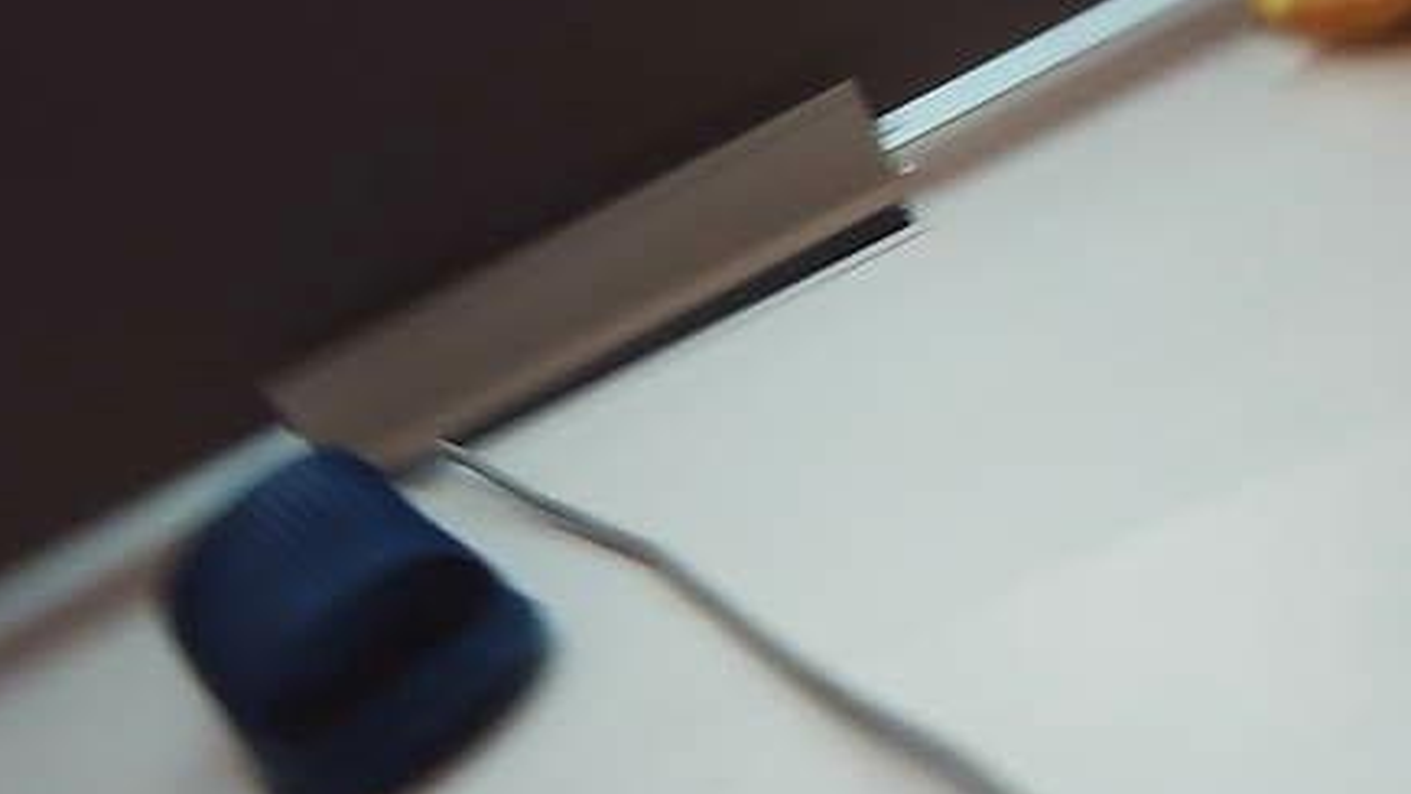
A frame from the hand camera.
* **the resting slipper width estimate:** 3.9 inches
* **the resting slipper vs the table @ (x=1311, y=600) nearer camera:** The table
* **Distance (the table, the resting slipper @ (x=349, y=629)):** 13.1 inches
